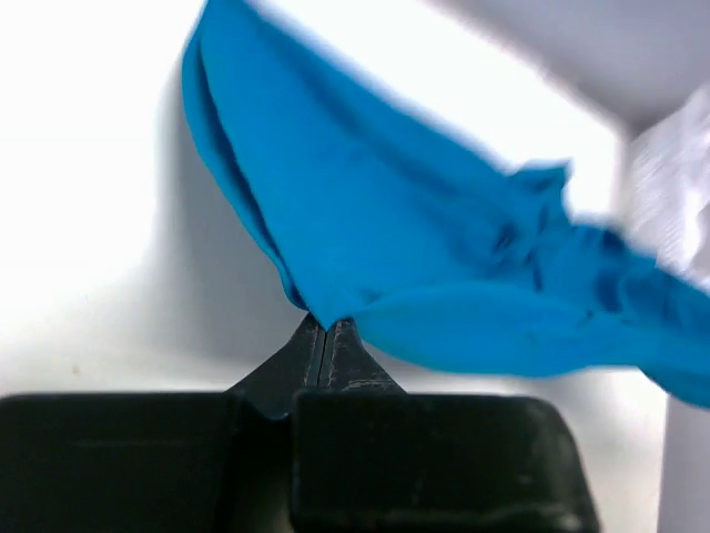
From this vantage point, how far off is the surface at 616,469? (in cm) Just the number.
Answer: 64.7
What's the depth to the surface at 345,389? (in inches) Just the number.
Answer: 3.2
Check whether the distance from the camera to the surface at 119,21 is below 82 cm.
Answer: Yes
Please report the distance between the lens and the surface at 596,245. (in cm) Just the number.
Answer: 52.2
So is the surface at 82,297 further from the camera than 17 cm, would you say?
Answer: Yes
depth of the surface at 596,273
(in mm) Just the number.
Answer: 501
